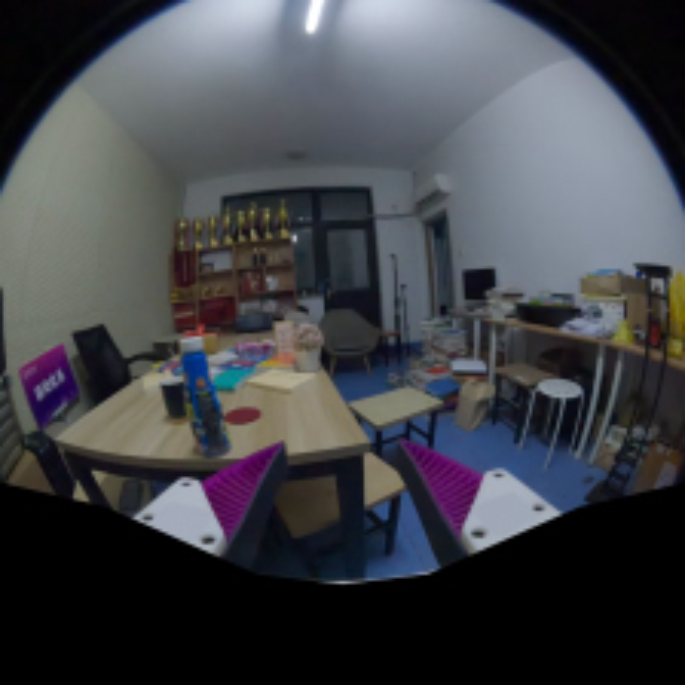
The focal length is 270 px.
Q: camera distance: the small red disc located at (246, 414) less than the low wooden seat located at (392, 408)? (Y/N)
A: Y.
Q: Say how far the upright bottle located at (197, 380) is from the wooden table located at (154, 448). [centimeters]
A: About 21 cm.
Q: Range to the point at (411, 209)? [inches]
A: About 156 in.
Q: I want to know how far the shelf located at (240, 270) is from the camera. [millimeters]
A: About 3437 mm.
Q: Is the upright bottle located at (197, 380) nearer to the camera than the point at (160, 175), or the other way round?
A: The upright bottle located at (197, 380).
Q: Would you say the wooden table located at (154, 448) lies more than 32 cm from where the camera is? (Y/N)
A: Y.
